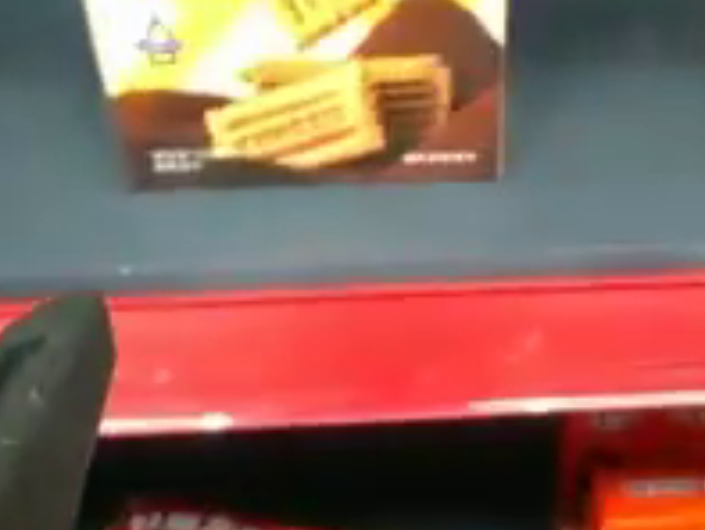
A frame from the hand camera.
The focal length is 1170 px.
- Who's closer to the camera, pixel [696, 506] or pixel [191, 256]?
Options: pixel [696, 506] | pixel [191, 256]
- pixel [191, 256]
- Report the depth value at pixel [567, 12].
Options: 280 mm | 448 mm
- 448 mm
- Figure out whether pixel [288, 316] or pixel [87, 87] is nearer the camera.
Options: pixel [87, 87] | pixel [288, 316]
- pixel [288, 316]
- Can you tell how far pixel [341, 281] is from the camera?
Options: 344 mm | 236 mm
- 344 mm
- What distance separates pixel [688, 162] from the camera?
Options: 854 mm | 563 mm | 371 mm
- 371 mm
